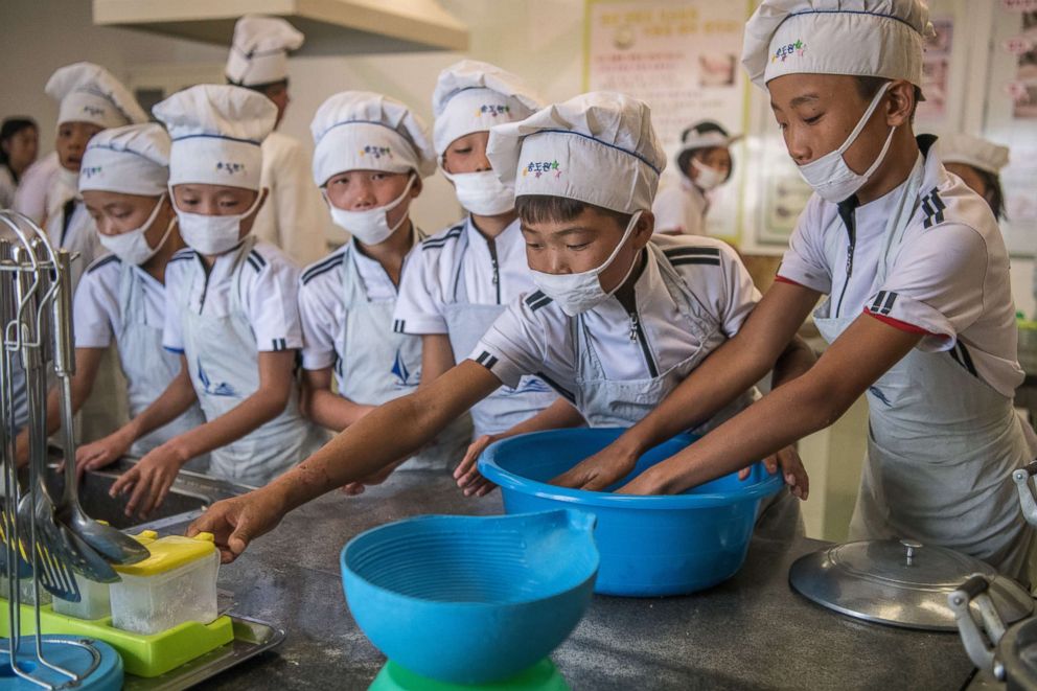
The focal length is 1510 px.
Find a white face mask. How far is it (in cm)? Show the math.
Location: (836, 167)
Edge pixels: (820, 196), (892, 83)
Size in the image = √((892 − 820)² + (196 − 83)²) = 134 px
True size ≈ 17.5 cm
Distance = focal length × true size / size in the image = 1510 × 17.5 / 134 = 197.2 cm
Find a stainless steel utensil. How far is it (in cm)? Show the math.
Location: (69, 498)
Edge pixels: (60, 250), (100, 554)
Size in the image = √((100 − 60)² + (554 − 250)²) = 307 px
True size ≈ 32.1 cm
Distance = focal length × true size / size in the image = 1510 × 32.1 / 307 = 157.9 cm
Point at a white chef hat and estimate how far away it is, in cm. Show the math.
Location: (582, 152)
Edge pixels: (486, 150), (664, 156)
Size in the image = √((664 − 486)² + (156 − 150)²) = 178 px
True size ≈ 24.0 cm
Distance = focal length × true size / size in the image = 1510 × 24.0 / 178 = 203.6 cm
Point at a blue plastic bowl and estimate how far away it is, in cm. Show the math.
Location: (636, 522)
Edge pixels: (479, 459), (746, 549)
Size in the image = √((746 − 479)² + (549 − 459)²) = 282 px
True size ≈ 33.9 cm
Distance = focal length × true size / size in the image = 1510 × 33.9 / 282 = 181.5 cm
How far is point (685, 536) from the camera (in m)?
1.807
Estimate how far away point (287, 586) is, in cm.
187.3
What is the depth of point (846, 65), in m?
1.922
